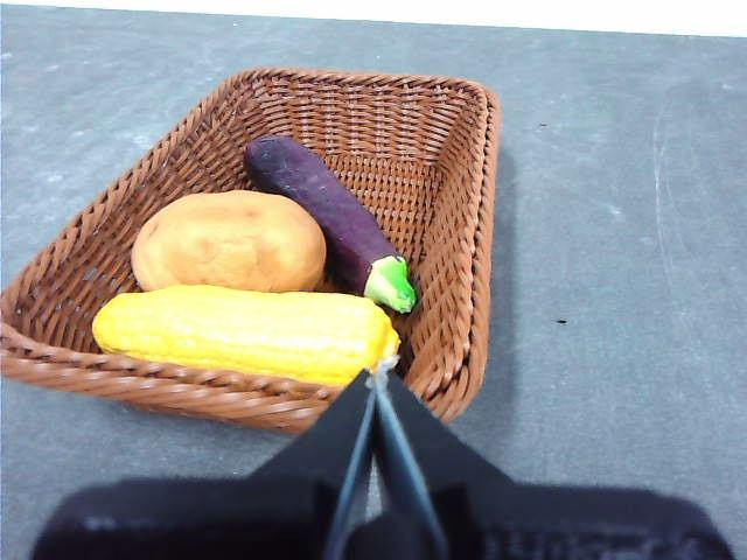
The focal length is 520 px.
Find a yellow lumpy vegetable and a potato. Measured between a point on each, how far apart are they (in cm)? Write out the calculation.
Yellow lumpy vegetable: pixel (249, 331), depth: about 21.4 cm
Potato: pixel (229, 239), depth: about 23.4 cm
Gap across the image: about 4.1 cm
Depth gap = 23.4 - 21.4 = 2.0 cm
Straight-line distance = sqrt(gap across the image^2 + depth gap^2) = sqrt(4.1^2 + 2.0^2) = 4.6 cm
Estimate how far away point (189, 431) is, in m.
0.24
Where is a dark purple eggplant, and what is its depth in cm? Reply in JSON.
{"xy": [328, 216], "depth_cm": 28.1}
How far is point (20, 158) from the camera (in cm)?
42.1
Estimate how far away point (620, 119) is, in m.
0.47
